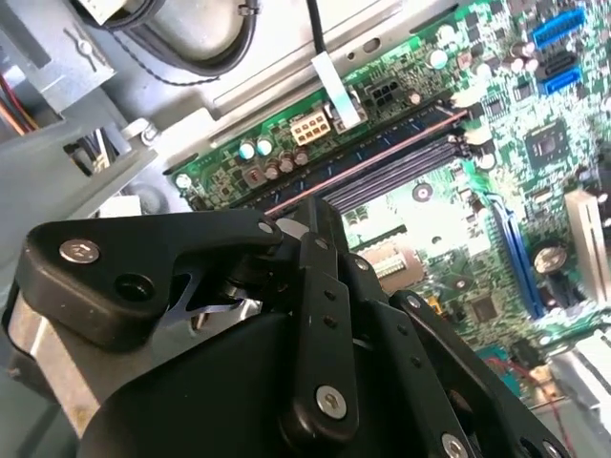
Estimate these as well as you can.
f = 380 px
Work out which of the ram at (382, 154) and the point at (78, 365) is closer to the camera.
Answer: the point at (78, 365)
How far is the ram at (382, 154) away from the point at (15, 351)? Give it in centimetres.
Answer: approx. 15.1 centimetres
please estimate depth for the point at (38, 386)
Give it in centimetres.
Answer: approx. 7.3 centimetres
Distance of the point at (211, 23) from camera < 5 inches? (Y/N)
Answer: N
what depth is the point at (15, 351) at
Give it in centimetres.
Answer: approx. 7.2 centimetres
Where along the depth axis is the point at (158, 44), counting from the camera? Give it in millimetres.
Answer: approx. 184 millimetres
